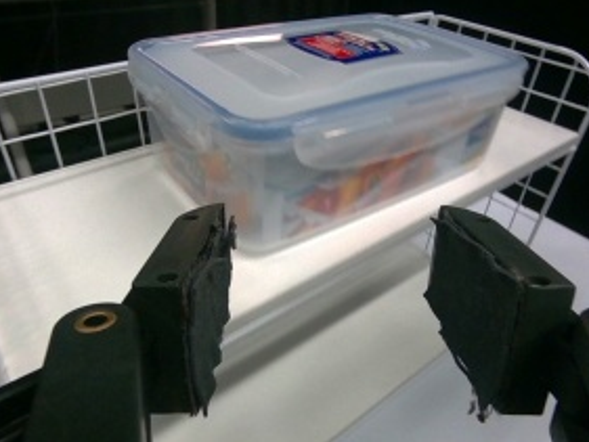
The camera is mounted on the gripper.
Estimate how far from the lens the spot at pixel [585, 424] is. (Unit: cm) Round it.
Maybe 6 centimetres.

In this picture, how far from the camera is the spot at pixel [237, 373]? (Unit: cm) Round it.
It's 37 centimetres away.

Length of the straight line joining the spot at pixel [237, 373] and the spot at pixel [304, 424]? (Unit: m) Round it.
Estimated: 0.07 metres.

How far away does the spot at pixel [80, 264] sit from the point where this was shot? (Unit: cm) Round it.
21 centimetres from the camera.

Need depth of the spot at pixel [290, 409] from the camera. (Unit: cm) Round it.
I'd say 35 centimetres.

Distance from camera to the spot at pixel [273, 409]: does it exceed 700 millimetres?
no

